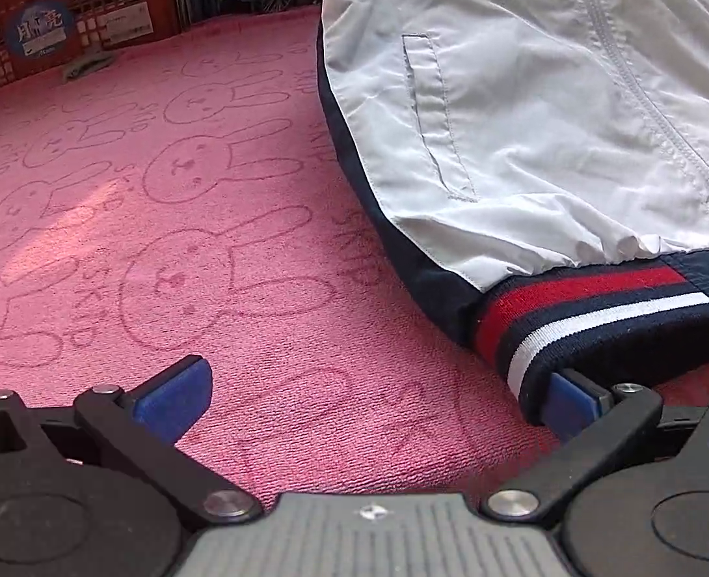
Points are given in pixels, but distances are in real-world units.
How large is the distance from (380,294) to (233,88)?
259 mm

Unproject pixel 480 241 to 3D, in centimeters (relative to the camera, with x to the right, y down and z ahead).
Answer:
(4.6, -1.7, 17.3)

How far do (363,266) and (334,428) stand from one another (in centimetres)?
8.1

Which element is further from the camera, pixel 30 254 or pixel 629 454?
pixel 30 254

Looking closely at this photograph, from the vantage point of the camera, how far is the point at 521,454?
0.512 ft

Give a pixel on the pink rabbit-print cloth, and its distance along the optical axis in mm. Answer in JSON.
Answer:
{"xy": [218, 187], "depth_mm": 271}

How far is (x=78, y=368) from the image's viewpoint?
0.619ft

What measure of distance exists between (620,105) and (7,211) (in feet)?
1.36

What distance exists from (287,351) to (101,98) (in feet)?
1.18

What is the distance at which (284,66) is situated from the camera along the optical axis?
0.40 meters

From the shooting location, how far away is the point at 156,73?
421 millimetres

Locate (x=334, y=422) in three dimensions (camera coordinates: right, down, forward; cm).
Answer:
(-0.7, 4.8, 17.0)

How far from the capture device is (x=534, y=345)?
137 millimetres

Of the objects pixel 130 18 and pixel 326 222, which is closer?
pixel 326 222

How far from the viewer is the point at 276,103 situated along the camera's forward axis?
1.130 ft

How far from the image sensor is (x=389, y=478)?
6.10 inches

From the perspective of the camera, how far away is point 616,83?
260 mm

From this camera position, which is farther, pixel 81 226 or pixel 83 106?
pixel 83 106
